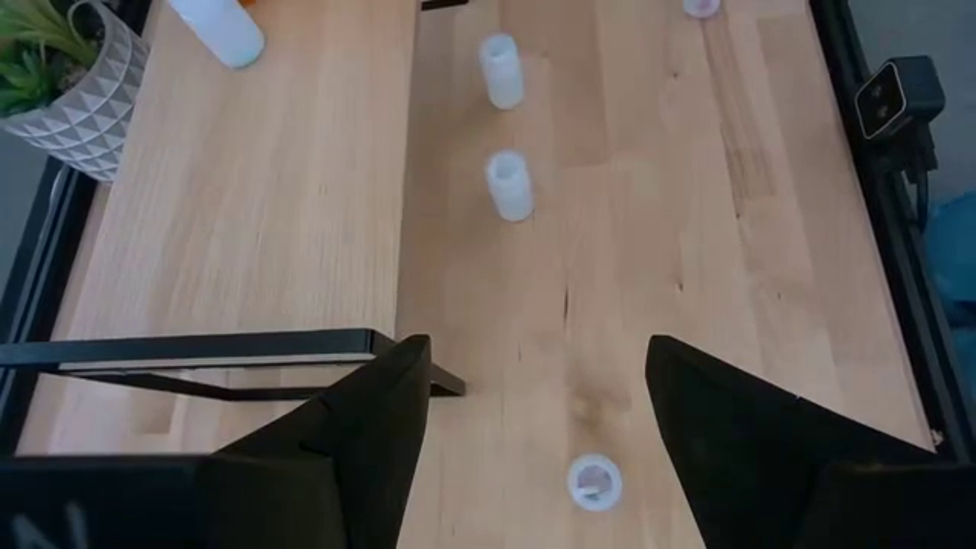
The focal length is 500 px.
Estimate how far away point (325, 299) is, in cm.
25.2
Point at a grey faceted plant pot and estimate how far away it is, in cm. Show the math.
Location: (77, 128)
Edge pixels: (53, 154), (142, 40)
Size in the image = √((142 − 53)² + (154 − 40)²) = 145 px
Actual size ≈ 12.2 cm
Distance from the camera = focal length × actual size / size in the image = 500 × 12.2 / 145 = 42.1 cm
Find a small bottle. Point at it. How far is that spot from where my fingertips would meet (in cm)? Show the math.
Where the fingertips would meet: pixel (538, 365), depth ≈ 11.0 cm
Small bottle: pixel (499, 51), depth ≈ 40.4 cm
Ahead = object depth − fingertip depth = 40.4 − 11.0 = 29.4 cm
Right of the fingertips ≈ -0.4 cm
Down from the fingertips ≈ -20.7 cm
Straight-line distance = √(ahead² + right² + down²) = √(29.4² + (-0.4)² + (-20.7)²) = 36.0 cm
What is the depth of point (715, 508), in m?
0.080
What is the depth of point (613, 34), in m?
0.467
